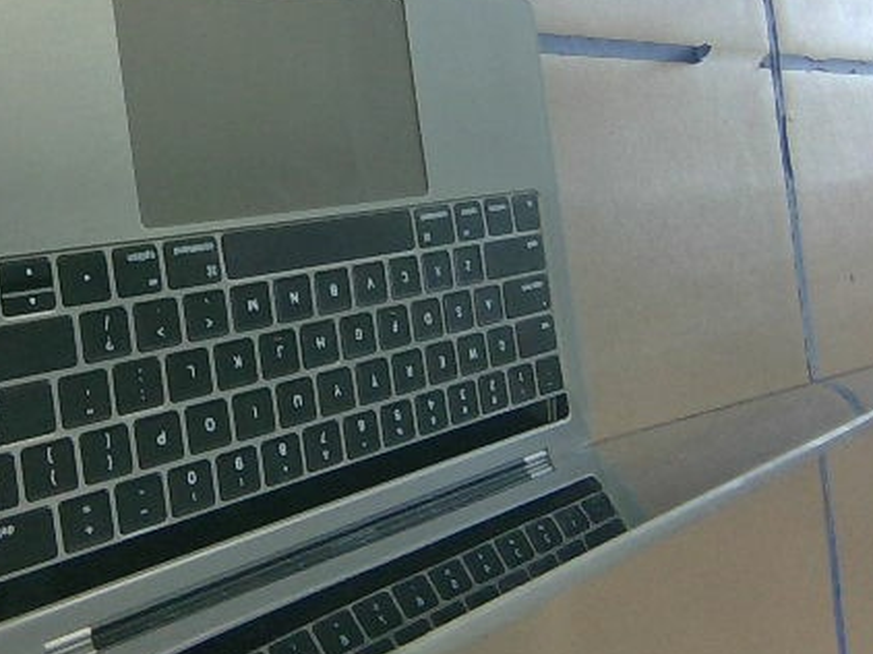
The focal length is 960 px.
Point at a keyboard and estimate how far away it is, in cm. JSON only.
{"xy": [162, 398], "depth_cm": 32.1}
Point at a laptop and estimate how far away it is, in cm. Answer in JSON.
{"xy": [234, 373], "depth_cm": 33.9}
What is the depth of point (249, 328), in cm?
34.5
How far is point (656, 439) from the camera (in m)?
0.498
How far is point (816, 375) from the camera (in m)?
0.613
